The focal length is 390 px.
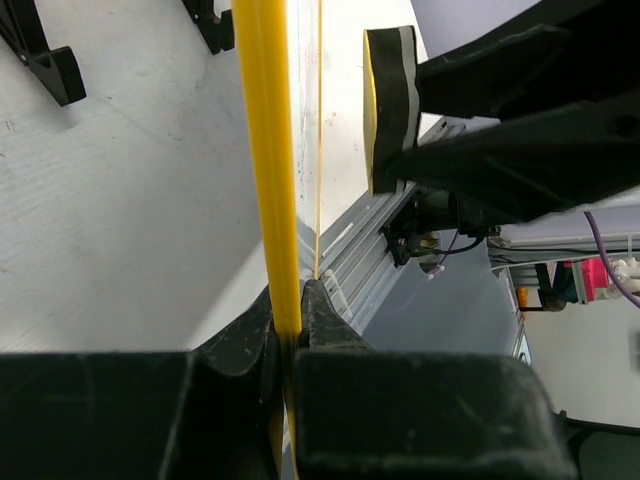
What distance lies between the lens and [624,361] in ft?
7.62

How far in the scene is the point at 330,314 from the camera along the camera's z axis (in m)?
0.11

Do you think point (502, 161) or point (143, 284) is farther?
point (143, 284)

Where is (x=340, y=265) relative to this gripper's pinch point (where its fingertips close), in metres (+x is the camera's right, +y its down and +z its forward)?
(0.038, 0.009, 0.315)

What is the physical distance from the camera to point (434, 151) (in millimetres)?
150

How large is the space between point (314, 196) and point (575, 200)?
0.30 meters

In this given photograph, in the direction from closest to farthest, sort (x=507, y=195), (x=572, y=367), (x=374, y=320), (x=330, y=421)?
1. (x=330, y=421)
2. (x=507, y=195)
3. (x=374, y=320)
4. (x=572, y=367)

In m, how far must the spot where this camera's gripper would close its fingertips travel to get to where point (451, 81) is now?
0.11

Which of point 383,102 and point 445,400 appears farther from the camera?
point 383,102

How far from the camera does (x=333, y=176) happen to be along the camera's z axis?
464mm

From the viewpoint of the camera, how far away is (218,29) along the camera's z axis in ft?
1.10

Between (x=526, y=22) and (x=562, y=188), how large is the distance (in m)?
0.07

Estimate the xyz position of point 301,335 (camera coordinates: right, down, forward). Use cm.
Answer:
(-0.3, 2.2, 9.3)

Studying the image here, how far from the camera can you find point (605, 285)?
144.6 centimetres

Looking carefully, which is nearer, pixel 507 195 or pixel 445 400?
pixel 445 400

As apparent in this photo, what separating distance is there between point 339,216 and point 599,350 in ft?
8.83

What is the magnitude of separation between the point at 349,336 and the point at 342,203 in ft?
1.29

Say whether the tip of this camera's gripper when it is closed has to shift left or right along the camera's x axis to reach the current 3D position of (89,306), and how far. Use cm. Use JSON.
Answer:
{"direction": "left", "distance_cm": 14.2}

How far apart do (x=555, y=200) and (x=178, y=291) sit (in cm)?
25.7

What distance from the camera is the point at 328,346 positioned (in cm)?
8.4

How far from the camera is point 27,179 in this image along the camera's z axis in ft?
0.78

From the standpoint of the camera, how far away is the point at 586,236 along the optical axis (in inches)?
29.75

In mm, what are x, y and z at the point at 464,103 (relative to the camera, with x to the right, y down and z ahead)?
(71, -66, 183)

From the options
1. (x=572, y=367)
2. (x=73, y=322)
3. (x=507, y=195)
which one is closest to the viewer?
(x=507, y=195)

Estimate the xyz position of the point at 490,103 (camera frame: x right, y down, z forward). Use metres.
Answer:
(0.085, -0.067, 0.186)

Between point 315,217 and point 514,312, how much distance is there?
0.77m

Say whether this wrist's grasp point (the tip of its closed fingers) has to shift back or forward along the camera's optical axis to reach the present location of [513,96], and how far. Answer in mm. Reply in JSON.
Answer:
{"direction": "forward", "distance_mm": 33}
